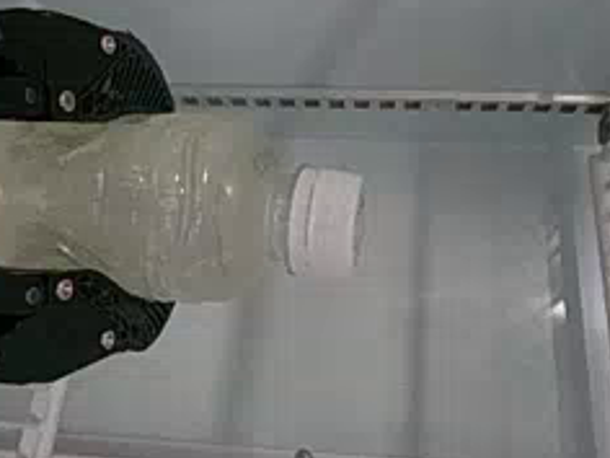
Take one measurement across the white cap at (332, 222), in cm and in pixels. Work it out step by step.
True size ≈ 1.7 cm
Endpoints: (290, 219), (357, 225)
Size in the image = √((357 − 290)² + (225 − 219)²) = 67 px
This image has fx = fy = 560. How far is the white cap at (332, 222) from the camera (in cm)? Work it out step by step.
Distance from the camera = focal length × true size / size in the image = 560 × 1.7 / 67 = 14.2 cm
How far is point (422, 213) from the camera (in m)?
0.330
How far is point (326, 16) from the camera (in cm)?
25.7
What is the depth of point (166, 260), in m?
0.139
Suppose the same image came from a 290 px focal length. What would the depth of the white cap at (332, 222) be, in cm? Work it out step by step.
Distance from the camera = focal length × true size / size in the image = 290 × 1.7 / 67 = 7.4 cm
